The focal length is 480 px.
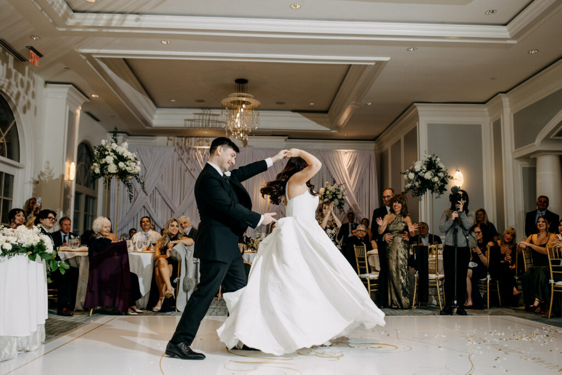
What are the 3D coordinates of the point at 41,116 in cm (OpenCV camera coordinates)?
(-427, -126, 849)

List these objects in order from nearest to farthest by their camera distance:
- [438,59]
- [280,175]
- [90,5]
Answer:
[280,175], [90,5], [438,59]

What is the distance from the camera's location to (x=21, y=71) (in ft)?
25.3

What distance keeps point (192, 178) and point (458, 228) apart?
7.26 metres

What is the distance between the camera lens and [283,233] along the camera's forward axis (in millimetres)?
3746

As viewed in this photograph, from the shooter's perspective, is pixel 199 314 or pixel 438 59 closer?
pixel 199 314

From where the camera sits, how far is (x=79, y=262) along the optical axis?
20.4 ft

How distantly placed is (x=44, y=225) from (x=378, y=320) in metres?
4.82

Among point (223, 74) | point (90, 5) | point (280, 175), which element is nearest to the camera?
point (280, 175)

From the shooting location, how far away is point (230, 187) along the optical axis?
11.9 feet

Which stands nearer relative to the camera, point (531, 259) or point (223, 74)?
point (531, 259)

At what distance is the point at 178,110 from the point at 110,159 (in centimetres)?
363

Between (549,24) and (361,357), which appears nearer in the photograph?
(361,357)

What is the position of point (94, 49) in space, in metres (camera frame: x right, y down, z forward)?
(-2.73, -2.03, 6.98)

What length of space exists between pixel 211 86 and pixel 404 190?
423 cm

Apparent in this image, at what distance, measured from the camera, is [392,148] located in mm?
11711

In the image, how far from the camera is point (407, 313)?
246 inches

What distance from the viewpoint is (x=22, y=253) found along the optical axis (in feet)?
11.9

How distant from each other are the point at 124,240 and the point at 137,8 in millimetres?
3022

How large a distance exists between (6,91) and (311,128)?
6457 mm

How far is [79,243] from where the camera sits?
23.8ft

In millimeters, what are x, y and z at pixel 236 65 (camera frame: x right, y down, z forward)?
(-762, -2085, 8102)

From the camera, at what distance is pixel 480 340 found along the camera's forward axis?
13.9 ft
